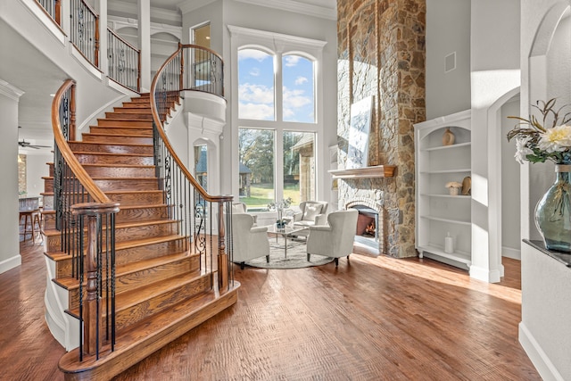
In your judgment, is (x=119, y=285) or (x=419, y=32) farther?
(x=419, y=32)

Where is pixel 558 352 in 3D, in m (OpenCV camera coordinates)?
(1.64, 0.97, 1.92)

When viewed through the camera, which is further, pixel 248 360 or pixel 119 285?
pixel 119 285

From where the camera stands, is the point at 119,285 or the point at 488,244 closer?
the point at 119,285

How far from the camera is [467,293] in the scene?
3.72 metres

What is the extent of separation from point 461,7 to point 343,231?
152 inches

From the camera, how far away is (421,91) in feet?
18.6

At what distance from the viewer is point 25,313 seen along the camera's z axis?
323 cm

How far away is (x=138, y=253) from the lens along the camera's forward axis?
3.29 metres

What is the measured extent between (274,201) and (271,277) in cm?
462

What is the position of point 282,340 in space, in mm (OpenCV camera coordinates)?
(-26, 1245, 2652)

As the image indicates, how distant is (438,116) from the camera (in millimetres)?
5340

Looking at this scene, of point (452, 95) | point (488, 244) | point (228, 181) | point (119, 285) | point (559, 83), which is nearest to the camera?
point (559, 83)

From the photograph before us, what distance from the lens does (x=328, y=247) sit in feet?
16.6

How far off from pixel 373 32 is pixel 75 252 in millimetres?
6070

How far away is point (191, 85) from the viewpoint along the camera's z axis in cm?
832

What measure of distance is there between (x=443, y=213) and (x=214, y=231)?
212 inches

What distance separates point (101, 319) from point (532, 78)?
362 cm

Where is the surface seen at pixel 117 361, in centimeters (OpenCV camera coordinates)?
(-113, 115, 215)

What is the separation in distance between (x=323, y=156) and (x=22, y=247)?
24.4 ft

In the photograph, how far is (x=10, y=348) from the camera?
2.54m

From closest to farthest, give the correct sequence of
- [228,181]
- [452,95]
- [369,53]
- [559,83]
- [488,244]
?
[559,83], [488,244], [452,95], [369,53], [228,181]

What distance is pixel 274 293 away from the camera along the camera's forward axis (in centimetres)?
381
